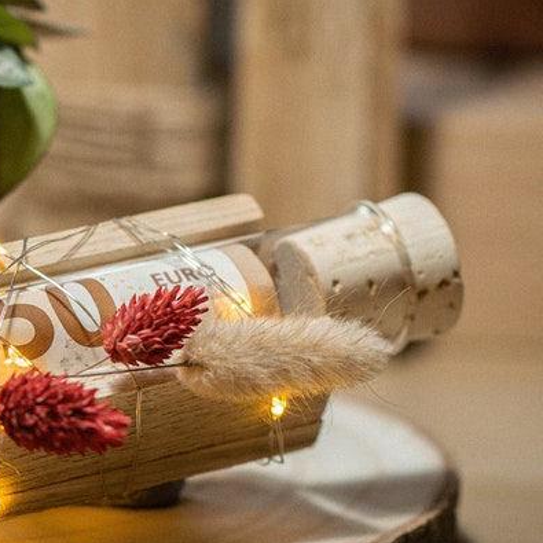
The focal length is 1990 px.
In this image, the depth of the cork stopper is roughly 44.8 cm.
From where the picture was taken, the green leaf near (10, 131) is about 48.5 cm away.
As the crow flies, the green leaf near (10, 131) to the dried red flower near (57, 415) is 11.7 cm.
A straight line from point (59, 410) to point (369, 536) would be 8.9 cm long.
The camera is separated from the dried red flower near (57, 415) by 38.8 cm.
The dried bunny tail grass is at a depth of 40.5 cm.
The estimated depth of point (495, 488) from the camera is 55.0 cm.
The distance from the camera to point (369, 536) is 43.8 cm.
